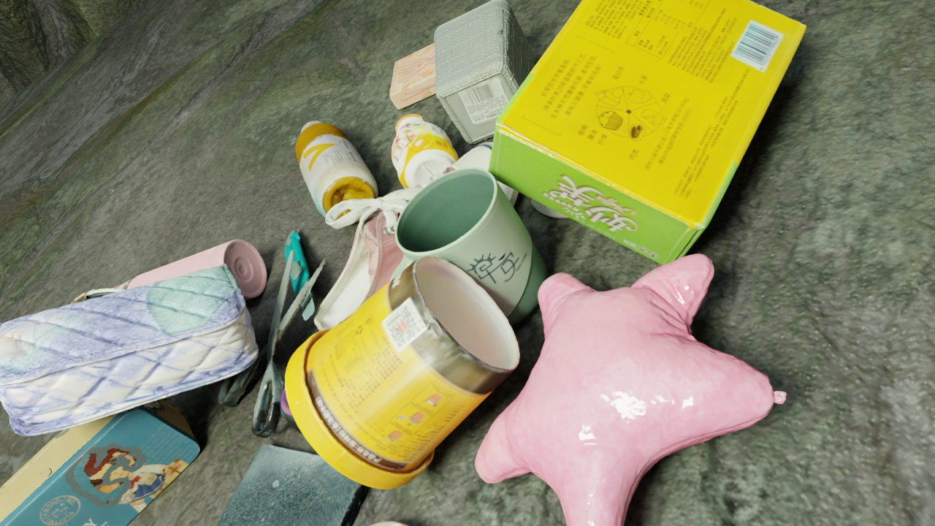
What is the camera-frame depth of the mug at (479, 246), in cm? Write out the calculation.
Edge pixels: (400, 216), (547, 273)
Real size across the view ~ 11.9 cm
Size in the image = sqrt((547 - 400)**2 + (273 - 216)**2) = 158 px
Focal length ~ 670 px
Depth = focal length * real size / size in the image = 670 * 11.9 / 158 = 50.5 cm
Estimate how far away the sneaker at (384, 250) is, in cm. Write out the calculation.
Edge pixels: (488, 141), (318, 329)
Real size across the view ~ 22.2 cm
Size in the image = sqrt((488 - 318)**2 + (329 - 141)**2) = 253 px
Depth = focal length * real size / size in the image = 670 * 22.2 / 253 = 58.8 cm
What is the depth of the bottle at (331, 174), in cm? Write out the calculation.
Edge pixels: (313, 121), (348, 199)
Real size across the view ~ 9.7 cm
Size in the image = sqrt((348 - 313)**2 + (199 - 121)**2) = 85 px
Depth = focal length * real size / size in the image = 670 * 9.7 / 85 = 76.5 cm
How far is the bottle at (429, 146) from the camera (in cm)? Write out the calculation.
Edge pixels: (402, 116), (435, 178)
Real size across the view ~ 7.2 cm
Size in the image = sqrt((435 - 402)**2 + (178 - 116)**2) = 70 px
Depth = focal length * real size / size in the image = 670 * 7.2 / 70 = 68.9 cm
